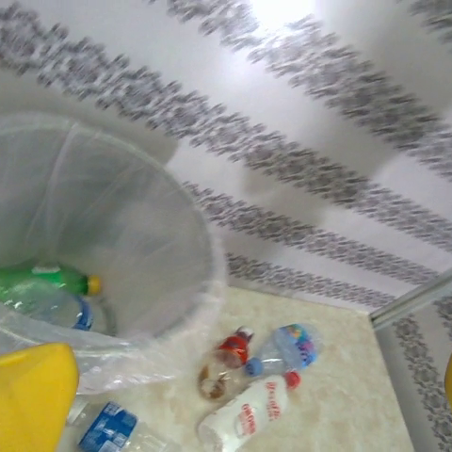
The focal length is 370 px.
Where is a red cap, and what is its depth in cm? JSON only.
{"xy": [293, 377], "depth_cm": 72.6}
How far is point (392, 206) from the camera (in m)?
0.661
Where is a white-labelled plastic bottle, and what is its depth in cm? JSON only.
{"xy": [228, 427], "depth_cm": 56.0}
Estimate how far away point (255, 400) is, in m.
0.622
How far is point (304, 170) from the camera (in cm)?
55.7
